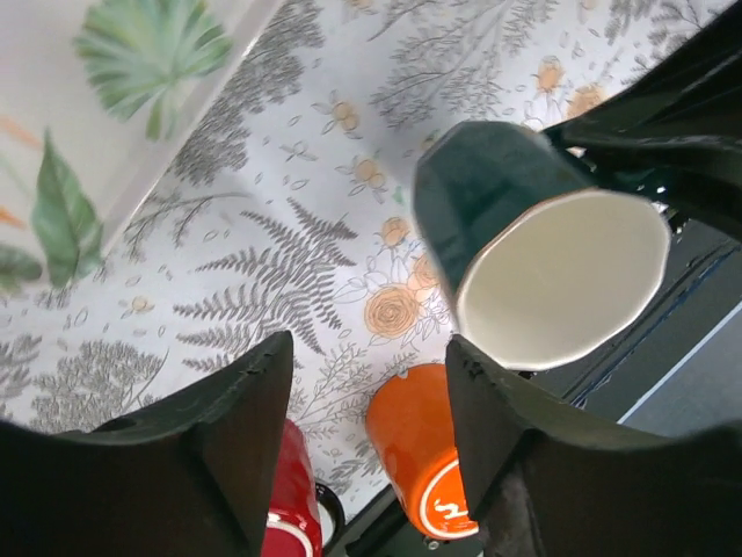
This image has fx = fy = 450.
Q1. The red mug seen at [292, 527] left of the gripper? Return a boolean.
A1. True

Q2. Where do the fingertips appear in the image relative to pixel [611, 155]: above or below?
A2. The fingertips appear below pixel [611, 155] in the image.

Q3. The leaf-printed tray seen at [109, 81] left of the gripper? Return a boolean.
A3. True

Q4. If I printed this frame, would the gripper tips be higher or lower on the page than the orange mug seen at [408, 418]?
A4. In the frame, the gripper tips appear higher than the orange mug seen at [408, 418].

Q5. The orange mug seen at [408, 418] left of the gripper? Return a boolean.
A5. False

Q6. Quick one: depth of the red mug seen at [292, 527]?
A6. It's 248 mm away.

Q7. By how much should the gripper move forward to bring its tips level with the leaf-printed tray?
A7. Looks like 134 mm.

